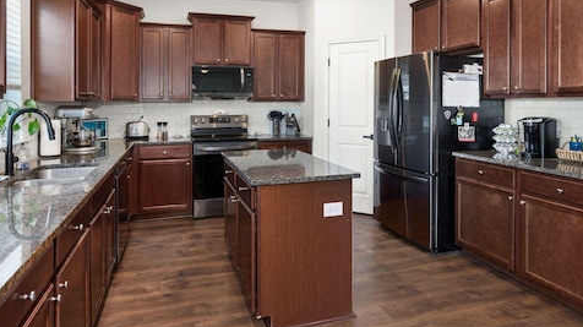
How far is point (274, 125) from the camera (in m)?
5.19
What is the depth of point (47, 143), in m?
3.09
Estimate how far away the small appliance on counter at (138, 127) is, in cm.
465.8
